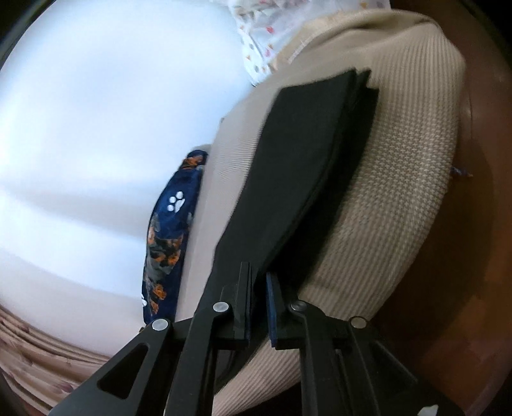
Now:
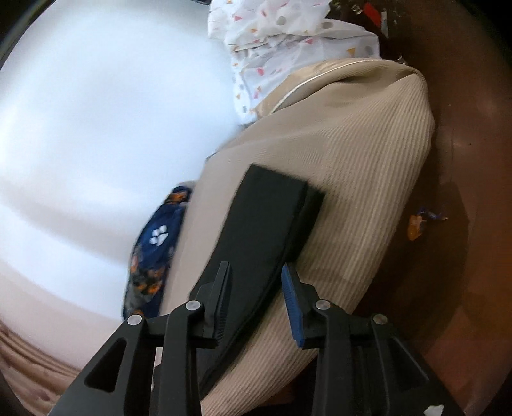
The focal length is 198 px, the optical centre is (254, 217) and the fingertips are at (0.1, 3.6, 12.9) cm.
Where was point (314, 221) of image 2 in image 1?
[369, 127]
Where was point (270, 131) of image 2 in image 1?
[293, 70]
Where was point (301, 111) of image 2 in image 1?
[322, 53]
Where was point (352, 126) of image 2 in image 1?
[387, 48]
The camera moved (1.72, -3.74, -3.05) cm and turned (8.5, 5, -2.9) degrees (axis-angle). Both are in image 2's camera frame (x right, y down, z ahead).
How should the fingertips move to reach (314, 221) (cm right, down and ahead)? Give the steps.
In image 1: (369, 127)
Lens distortion: too large to triangulate
Depth ≈ 14.5 cm
Right of the camera = (x − centre x) × depth / focal length = (314 − 254) × 14.5 / 198 = 4.4 cm
Down from the camera = (y − centre y) × depth / focal length = (221 − 217) × 14.5 / 198 = 0.3 cm
From the fingertips = (right, down, depth) − fingertips = (4.4, 0.3, 14.5) − (0.1, 3.6, 12.9) = (4.3, -3.3, 1.6) cm
Between the fingers? no
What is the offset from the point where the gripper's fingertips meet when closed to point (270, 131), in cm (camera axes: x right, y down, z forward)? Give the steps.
In image 1: (293, 70)
Lens distortion: too large to triangulate
Depth ≈ 31.3 cm
Right of the camera ≈ 2.7 cm
Down from the camera ≈ -14.7 cm
From the fingertips = (right, down, depth) − fingertips = (2.7, -14.7, 31.3) − (0.1, 3.6, 12.9) = (2.6, -18.3, 18.4) cm
Between the fingers? no
